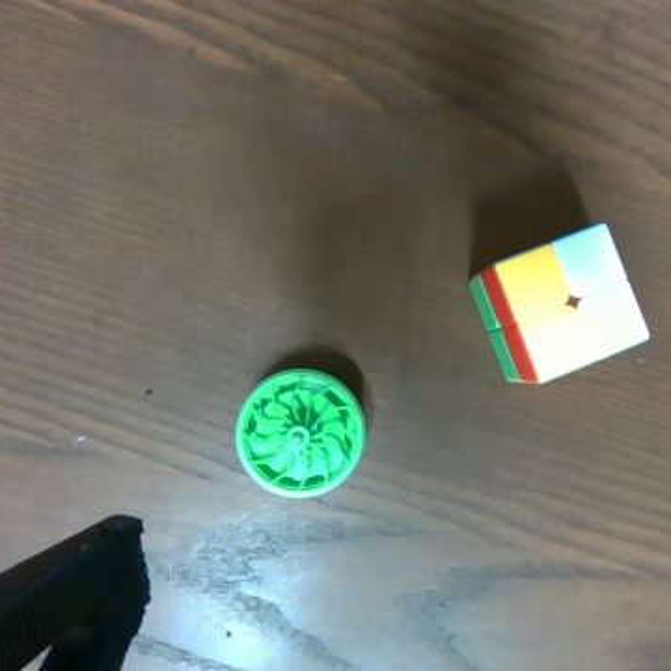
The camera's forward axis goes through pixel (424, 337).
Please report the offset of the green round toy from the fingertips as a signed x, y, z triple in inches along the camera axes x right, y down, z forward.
(-1.9, 0.1, 5.7)
